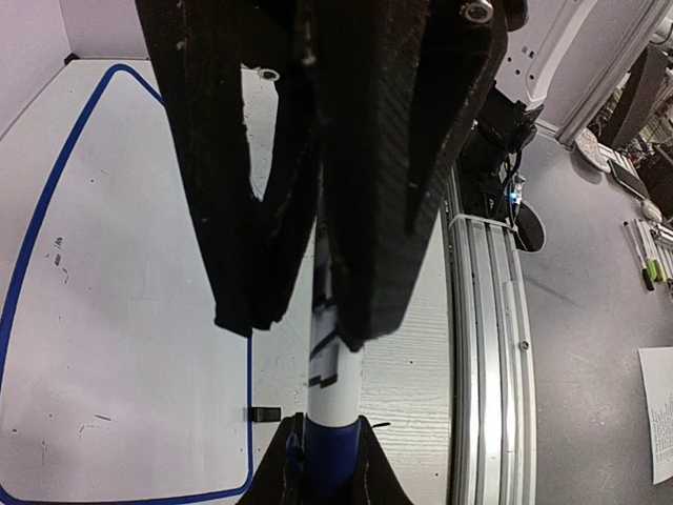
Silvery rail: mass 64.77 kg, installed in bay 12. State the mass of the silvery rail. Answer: 64.77 kg
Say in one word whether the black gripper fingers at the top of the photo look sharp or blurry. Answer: Blurry
what's the real distance point <476, 435> to the marker at <334, 404>
[cm] Answer: 33.3
So how far away from us is the marker at <334, 404> in this picture (cm)? Answer: 5.8
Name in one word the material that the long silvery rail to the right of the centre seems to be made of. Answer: Metal
the depth at point <470, 153> (cm)? Answer: 47.2
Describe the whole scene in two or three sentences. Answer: Black gripper fingers reach down from the top of the view, over a white and blue marker-like object held upright above a pale work surface. A blue line outlines a rounded shape on the left, and a silvery rail runs along the right side of the surface. Beyond the rail is a grey area with several pens or markers, a printed sheet of paper and some other equipment.
the depth at point <476, 435> (cm)? Answer: 30.6
